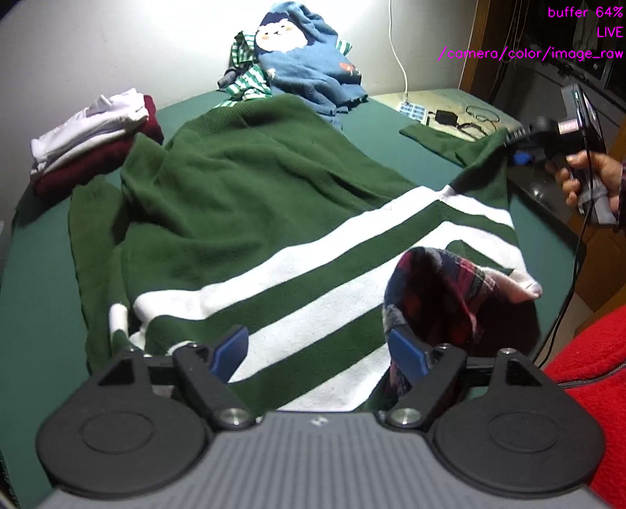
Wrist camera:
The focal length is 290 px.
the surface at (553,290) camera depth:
26.0 cm
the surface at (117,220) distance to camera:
30.2 cm
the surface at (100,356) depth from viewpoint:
18.7 cm
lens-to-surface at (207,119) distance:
41.9 cm
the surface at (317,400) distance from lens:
18.6 cm
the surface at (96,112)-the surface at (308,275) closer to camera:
the surface at (308,275)
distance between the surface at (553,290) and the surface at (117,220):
53.9 cm
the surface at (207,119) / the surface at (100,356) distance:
39.3 cm
